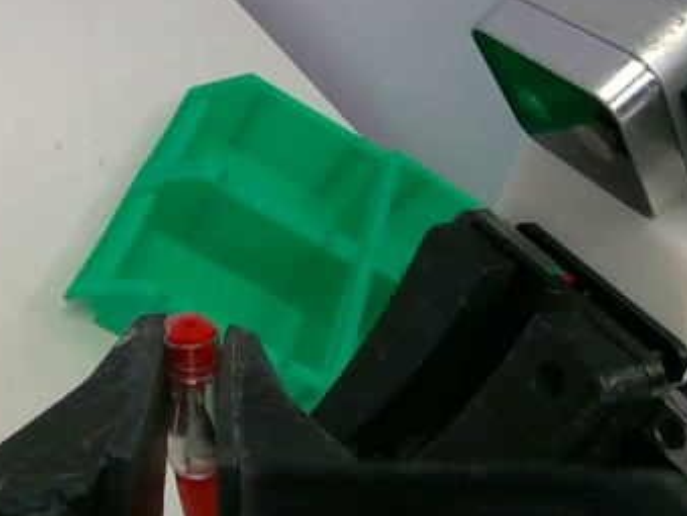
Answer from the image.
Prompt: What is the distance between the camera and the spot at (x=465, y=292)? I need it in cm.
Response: 17.6 centimetres.

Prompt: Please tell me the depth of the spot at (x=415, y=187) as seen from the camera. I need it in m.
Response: 0.681 metres.

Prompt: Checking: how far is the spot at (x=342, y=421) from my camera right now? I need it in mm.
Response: Its depth is about 186 millimetres.

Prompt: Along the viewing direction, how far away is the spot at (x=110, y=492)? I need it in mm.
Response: I'd say 71 millimetres.

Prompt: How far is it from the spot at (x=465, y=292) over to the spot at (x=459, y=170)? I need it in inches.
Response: About 25.2 inches, straight-line.

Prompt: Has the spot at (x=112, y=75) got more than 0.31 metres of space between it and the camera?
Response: yes

